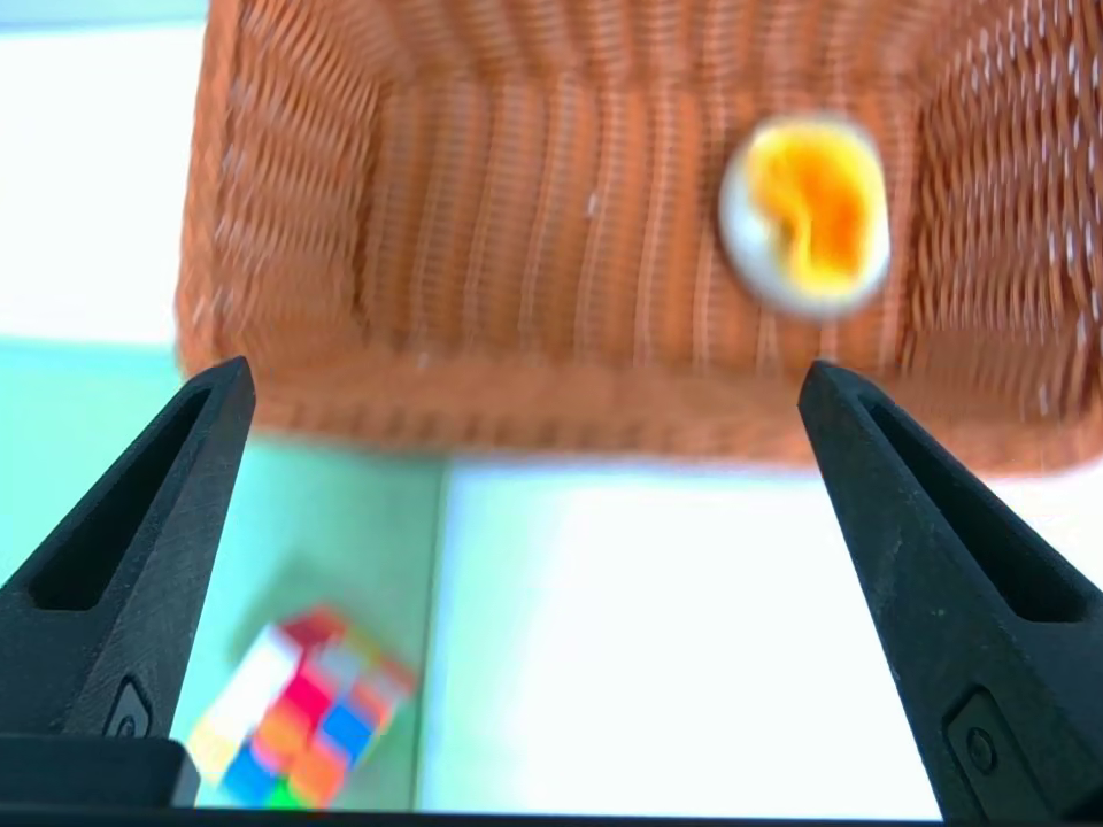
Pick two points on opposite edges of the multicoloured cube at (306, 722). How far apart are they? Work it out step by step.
Actual size ≈ 5.5 cm
Endpoints: (236, 670), (358, 761)
Size in the image = √((358 − 236)² + (761 − 670)²) = 152 px
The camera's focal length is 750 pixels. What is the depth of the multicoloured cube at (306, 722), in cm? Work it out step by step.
Distance from the camera = focal length × actual size ÷ size in the image = 750 × 5.5 ÷ 152 = 27.1 cm
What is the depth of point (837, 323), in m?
0.297
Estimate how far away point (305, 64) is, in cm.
29.2
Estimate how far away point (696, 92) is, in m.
0.313
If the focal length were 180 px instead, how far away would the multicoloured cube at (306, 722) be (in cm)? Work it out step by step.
Distance from the camera = focal length × actual size ÷ size in the image = 180 × 5.5 ÷ 152 = 6.5 cm
